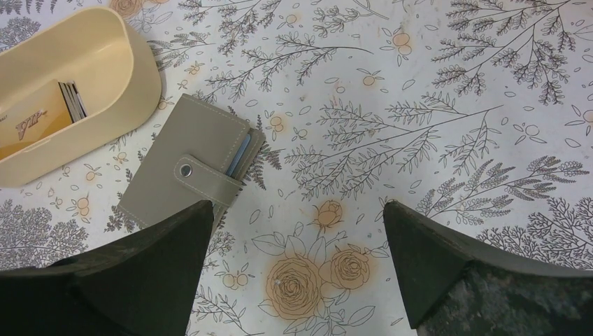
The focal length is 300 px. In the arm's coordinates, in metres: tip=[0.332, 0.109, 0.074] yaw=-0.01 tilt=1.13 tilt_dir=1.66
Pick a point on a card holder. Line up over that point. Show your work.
Card holder: at (180, 178)
Spot straight below the gripper: (318, 220)
Offset right in the picture ≈ -0.098 m
Offset up in the picture ≈ 0.030 m
Picture right, in the arm's axes = (cos(yaw), sin(yaw)) = (cos(-0.01), sin(-0.01)) = (1.000, -0.010)
Picture up, in the arm's axes = (-sin(yaw), cos(yaw)) = (0.010, 1.000)
Move = offset right × picture right + offset up × picture up = -0.098 × (1.000, -0.010) + 0.030 × (0.010, 1.000) = (-0.098, 0.031) m
Target = tip + move = (0.332, 0.109) + (-0.098, 0.031) = (0.234, 0.140) m
Length of the move = √((-0.098)² + 0.031²) = 0.103 m
Already lined up (within 0.02 m)? 0.103 ≥ 0.02, so no
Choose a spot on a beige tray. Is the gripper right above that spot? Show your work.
Beige tray: at (89, 50)
Spot straight below the gripper: (318, 220)
Offset right in the picture ≈ -0.210 m
Offset up in the picture ≈ 0.159 m
Picture right, in the arm's axes = (cos(yaw), sin(yaw)) = (cos(-0.01), sin(-0.01)) = (1.000, -0.010)
Picture up, in the arm's axes = (-sin(yaw), cos(yaw)) = (0.010, 1.000)
Move = offset right × picture right + offset up × picture up = -0.210 × (1.000, -0.010) + 0.159 × (0.010, 1.000) = (-0.208, 0.161) m
Target = tip + move = (0.332, 0.109) + (-0.208, 0.161) = (0.124, 0.270) m
Length of the move = √((-0.208)² + 0.161²) = 0.263 m
Lined up (within 0.02 m)? 0.263 ≥ 0.02, so no
